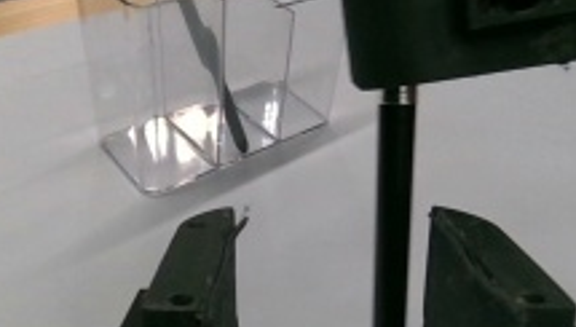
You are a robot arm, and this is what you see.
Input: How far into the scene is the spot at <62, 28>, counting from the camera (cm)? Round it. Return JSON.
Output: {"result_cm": 42}
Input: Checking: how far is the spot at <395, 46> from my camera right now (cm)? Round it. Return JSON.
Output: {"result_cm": 10}
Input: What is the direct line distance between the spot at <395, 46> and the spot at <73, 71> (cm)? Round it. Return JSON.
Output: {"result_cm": 32}
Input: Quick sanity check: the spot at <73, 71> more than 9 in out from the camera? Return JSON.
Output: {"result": true}
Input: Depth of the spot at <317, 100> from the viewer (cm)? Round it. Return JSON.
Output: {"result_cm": 34}
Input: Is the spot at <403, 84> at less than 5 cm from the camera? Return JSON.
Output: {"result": false}
